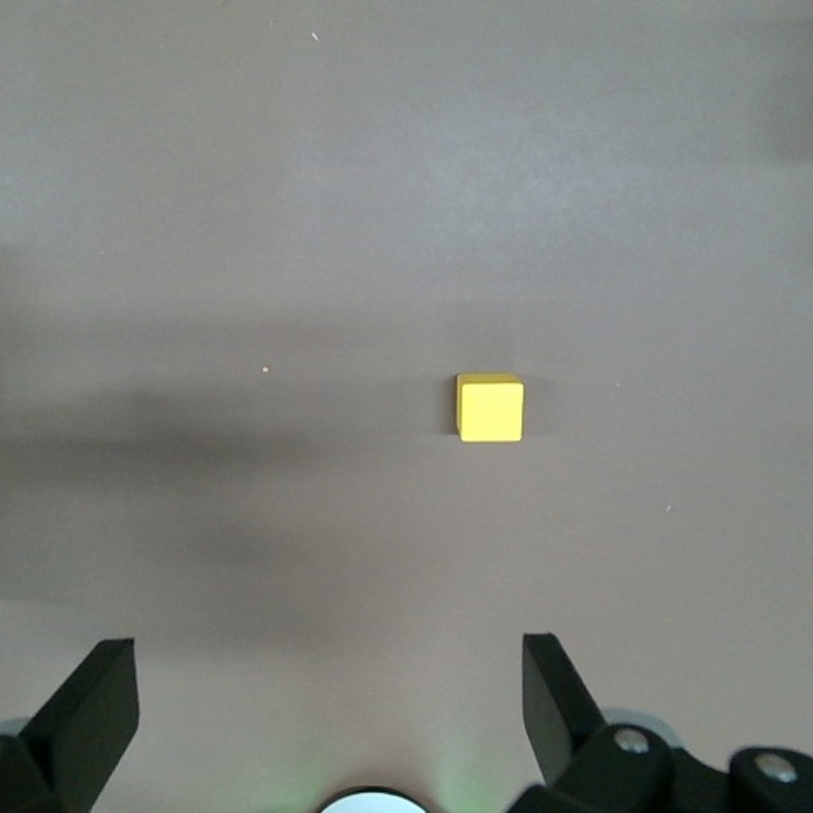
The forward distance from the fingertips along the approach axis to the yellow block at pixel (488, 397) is 37 centimetres.
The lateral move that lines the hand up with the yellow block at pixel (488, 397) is 11 centimetres right.
